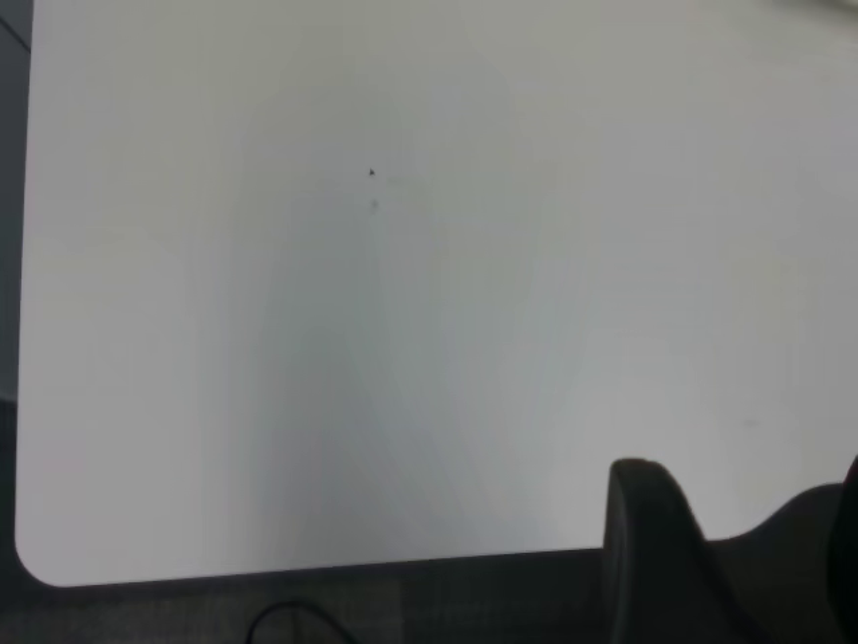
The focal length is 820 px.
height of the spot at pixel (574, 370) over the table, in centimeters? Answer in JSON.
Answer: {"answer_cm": 0.0}
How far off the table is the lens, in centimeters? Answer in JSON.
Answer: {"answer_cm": 47.6}
